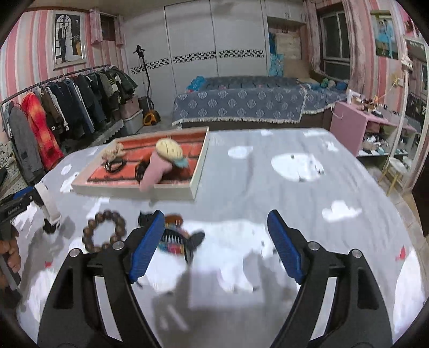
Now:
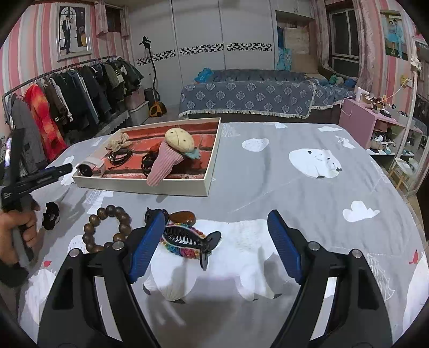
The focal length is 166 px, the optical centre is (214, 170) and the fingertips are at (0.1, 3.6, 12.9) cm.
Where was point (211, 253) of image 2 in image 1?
[196, 250]
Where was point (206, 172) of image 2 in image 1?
[193, 178]
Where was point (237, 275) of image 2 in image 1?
[219, 269]
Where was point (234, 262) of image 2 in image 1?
[216, 258]
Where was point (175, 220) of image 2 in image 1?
[166, 221]
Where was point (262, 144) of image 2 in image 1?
[246, 151]
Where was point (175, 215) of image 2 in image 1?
[166, 217]
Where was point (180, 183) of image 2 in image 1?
[169, 189]
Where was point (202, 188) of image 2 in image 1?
[188, 193]
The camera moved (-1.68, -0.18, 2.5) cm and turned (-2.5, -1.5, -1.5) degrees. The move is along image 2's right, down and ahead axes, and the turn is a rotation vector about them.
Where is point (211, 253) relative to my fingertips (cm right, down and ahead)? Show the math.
Match in image 1: (196, 250)
Lens distortion: too large to triangulate
Depth ≈ 17.4 cm
Right of the camera ≈ -0.3 cm
Down from the camera ≈ 9.6 cm
Offset = (right, down, depth) - fingertips = (-0.3, 9.6, 17.4) - (0.1, 3.6, 12.9) = (-0.4, 6.0, 4.5) cm
Is that point where the fingertips would close? no
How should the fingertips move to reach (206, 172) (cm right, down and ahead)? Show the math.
Match in image 1: (193, 178)
Lens distortion: small
Corrected for the turn = (193, 178) rotated by (2.5, 1.5, 1.5) degrees = (197, 170)
Disparity in x = 197 - 206 = -9 px, too small to triangulate
Depth ≈ 24.2 cm
Right of the camera = (x - centre x) · depth / focal length = (206 - 214) · 24.2 / 166 = -1.2 cm
Down from the camera = (y - centre y) · depth / focal length = (172 - 170) · 24.2 / 166 = 0.3 cm
Offset = (right, down, depth) - fingertips = (-1.2, 0.3, 24.2) - (0.1, 3.6, 12.9) = (-1.3, -3.3, 11.3) cm
Is that point where the fingertips would close? no
